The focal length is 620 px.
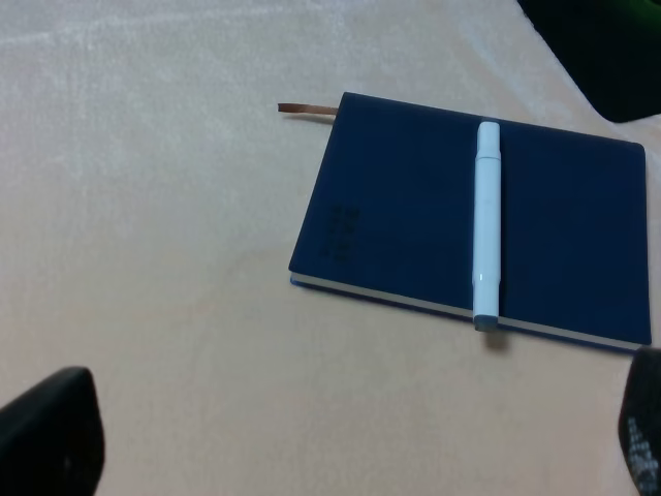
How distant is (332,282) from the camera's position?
1.203 ft

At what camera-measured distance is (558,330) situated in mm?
356

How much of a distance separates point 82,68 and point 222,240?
0.192 m

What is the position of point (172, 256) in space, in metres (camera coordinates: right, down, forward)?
(-0.101, 0.003, 0.389)

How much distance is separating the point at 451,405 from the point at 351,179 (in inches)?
6.07

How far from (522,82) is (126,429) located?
1.437 ft

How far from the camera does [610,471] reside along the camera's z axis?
0.100 meters

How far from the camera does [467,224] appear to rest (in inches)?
15.26

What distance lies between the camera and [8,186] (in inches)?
16.37

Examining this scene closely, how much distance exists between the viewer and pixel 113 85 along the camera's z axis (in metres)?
0.465

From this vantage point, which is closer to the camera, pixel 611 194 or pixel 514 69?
pixel 611 194

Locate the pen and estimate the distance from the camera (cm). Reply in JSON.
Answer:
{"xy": [485, 221], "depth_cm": 37.5}

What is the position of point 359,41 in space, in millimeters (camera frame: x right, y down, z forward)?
(19, -165, 494)

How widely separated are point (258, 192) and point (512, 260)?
0.168 m

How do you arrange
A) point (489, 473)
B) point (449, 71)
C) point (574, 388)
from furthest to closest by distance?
point (449, 71), point (489, 473), point (574, 388)

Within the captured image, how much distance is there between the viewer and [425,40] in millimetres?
495

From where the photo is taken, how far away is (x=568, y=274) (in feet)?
1.222

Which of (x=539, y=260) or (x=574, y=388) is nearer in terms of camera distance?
(x=574, y=388)
